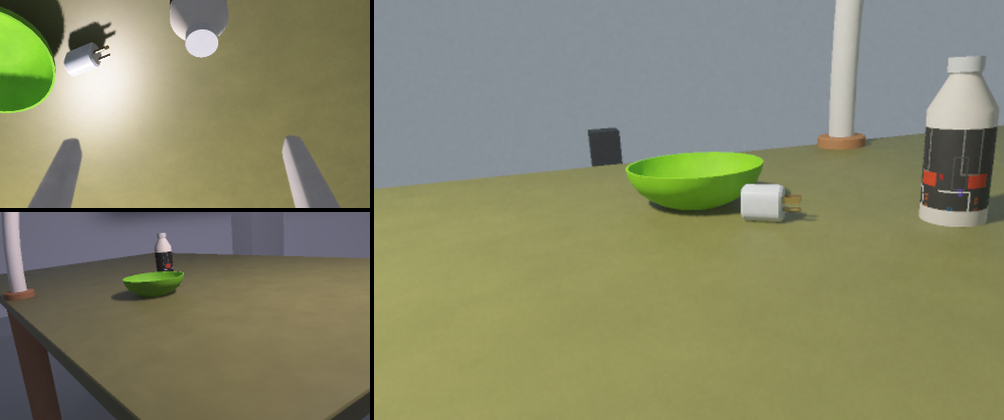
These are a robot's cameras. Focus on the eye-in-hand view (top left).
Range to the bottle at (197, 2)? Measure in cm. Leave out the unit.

36.9

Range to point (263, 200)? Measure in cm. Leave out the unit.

78.5

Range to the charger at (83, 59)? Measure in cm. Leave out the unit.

50.9

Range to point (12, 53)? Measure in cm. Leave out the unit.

53.8

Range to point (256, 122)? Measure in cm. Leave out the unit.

64.1

